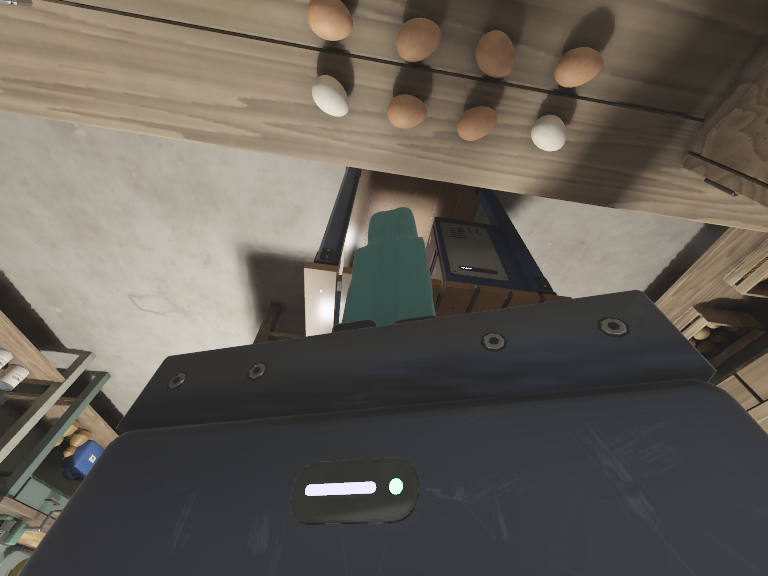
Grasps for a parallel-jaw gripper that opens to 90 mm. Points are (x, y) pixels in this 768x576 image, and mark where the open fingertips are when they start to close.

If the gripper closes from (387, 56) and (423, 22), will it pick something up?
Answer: No

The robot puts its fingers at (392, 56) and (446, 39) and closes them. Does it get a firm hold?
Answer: Yes

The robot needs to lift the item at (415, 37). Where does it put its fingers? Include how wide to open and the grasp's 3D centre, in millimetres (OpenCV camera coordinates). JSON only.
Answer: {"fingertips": [[416, 70], [419, 7]], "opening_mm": 62, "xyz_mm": [43, -314, 390]}

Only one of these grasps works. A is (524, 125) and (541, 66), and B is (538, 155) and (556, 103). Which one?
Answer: B

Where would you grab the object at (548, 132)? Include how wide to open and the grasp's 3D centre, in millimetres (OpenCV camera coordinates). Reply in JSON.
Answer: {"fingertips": [[529, 150], [562, 109]], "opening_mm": 63, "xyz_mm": [238, -233, 453]}

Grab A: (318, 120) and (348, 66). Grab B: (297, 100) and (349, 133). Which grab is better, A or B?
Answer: A

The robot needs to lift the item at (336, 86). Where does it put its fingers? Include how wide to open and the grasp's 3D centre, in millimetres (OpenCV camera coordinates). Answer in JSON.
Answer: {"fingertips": [[323, 114], [343, 72]], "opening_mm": 61, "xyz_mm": [-72, -272, 431]}

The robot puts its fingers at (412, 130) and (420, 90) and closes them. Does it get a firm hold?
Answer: Yes

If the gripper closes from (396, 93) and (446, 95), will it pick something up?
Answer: No

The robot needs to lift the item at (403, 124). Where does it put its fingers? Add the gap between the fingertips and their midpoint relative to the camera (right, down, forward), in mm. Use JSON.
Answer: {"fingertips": [[405, 132], [407, 84]], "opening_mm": 60, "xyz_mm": [32, -256, 441]}

